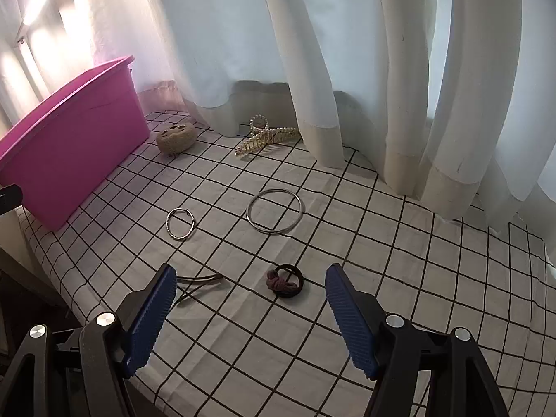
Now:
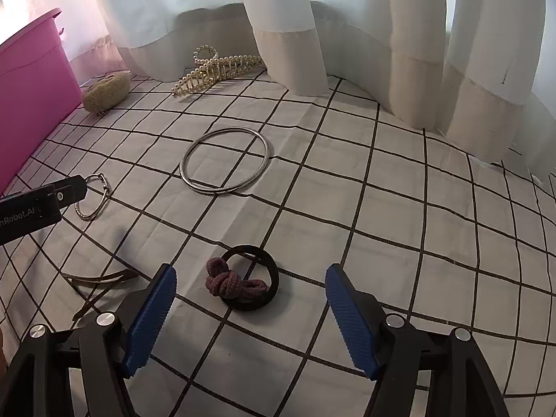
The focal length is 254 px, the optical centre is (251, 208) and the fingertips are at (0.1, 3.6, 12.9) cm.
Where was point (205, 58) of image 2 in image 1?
[259, 126]
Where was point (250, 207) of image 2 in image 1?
[290, 243]
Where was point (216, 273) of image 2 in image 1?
[272, 277]
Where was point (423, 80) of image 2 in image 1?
[404, 167]
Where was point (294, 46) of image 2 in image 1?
[323, 136]
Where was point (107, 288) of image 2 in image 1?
[201, 285]
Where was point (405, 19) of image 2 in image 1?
[395, 128]
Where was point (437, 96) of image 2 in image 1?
[414, 175]
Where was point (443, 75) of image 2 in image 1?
[421, 161]
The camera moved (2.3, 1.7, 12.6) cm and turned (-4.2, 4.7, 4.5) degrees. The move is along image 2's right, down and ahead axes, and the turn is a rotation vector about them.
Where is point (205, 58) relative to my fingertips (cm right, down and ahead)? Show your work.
Match in image 1: (259, 126)
Lens distortion: too large to triangulate
Depth ≈ 27.0 cm
Right of the camera ≈ -5.6 cm
Down from the camera ≈ -18.5 cm
Offset = (right, down, depth) - fingertips = (-5.6, -18.5, 27.0) - (0.1, 3.6, 12.9) = (-5.7, -22.1, 14.1) cm
Between the fingers? no
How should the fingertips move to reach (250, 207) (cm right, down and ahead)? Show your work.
Match in image 1: (290, 243)
Lens distortion: small
Corrected for the turn = (290, 243) rotated by (4.2, -4.7, -4.5) degrees = (271, 222)
Shift in x = 271 - 250 = 21 px
Pixels from centre = 271 - 251 = 20 px
Depth = (focal length * move right - pixels from centre * move ahead) / shift = (254 * 2.3 - 20 * 12.6) / 21 = (584.2 - 252) / 21 = 332.2 / 21 = 15.8 cm
Right of the camera = (x - centre x) * depth / focal length = (250 - 251) * 15.8 / 254 = -0.1 cm
Down from the camera = (y - centre y) * depth / focal length = (207 - 208) * 15.8 / 254 = -0.1 cm
Offset = (right, down, depth) - fingertips = (-0.1, -0.1, 15.8) - (0.1, 3.6, 12.9) = (-0.2, -3.7, 2.9) cm
Between the fingers? no
